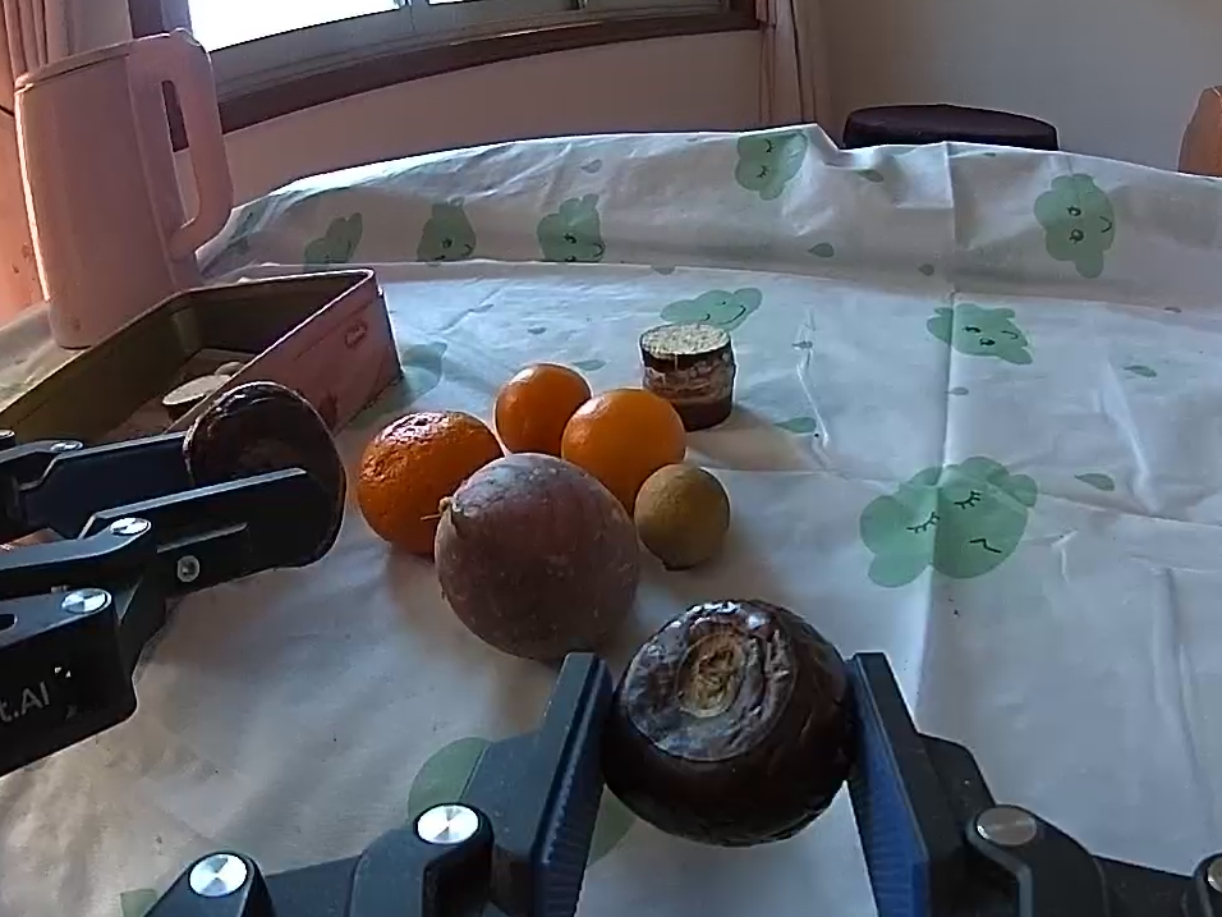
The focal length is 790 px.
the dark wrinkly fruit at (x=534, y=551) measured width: 4.7 cm
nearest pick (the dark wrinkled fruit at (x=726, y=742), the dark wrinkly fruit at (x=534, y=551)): the dark wrinkled fruit
